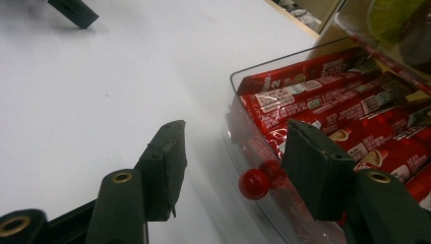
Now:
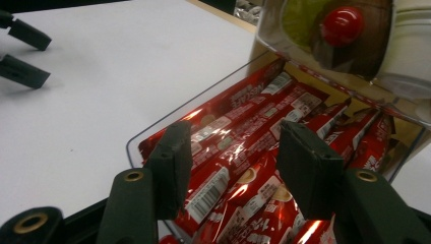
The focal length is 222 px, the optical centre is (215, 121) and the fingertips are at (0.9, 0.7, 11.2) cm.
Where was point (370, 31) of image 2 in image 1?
out of view
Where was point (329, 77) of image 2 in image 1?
[413, 74]
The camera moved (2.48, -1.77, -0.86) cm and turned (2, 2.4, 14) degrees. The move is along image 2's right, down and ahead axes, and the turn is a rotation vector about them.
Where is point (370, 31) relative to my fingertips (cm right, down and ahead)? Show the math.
Same point in image 1: out of view, so can't triangulate
Depth by eye ≈ 10.6 cm
Right of the camera = (x − centre x) × depth ÷ focal length = (370 − 215) × 10.6 ÷ 222 = 7.4 cm
Down from the camera = (y − centre y) × depth ÷ focal length = (31 − 121) × 10.6 ÷ 222 = -4.3 cm
Offset = (right, down, depth) − fingertips = (7.4, -4.3, 10.6) − (0.9, 0.7, 11.2) = (6.5, -5.0, -0.6) cm
Between the fingers? no
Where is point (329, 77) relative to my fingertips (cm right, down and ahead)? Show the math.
Same point in image 1: (413, 74)
Lens distortion: small
Without the rotation = (413, 74) rotated by (-2, -2.4, -14) degrees = (380, 40)
Parallax in x = 380 − 329 = 51 px
Pixels from centre = 380 − 215 = 165 px
Depth = (focal length × move right − pixels from centre × move ahead) ÷ parallax = (222 × 2.48 − 165 × (-0.86)) ÷ 51 = (550.56 − (-141.9)) ÷ 51 = 692.46 ÷ 51 = 13.6 cm
Right of the camera = (x − centre x) × depth ÷ focal length = (329 − 215) × 13.6 ÷ 222 = 7.0 cm
Down from the camera = (y − centre y) × depth ÷ focal length = (77 − 121) × 13.6 ÷ 222 = -2.7 cm
Offset = (right, down, depth) − fingertips = (7.0, -2.7, 13.6) − (0.9, 0.7, 11.2) = (6.1, -3.4, 2.4) cm
Between the fingers? no
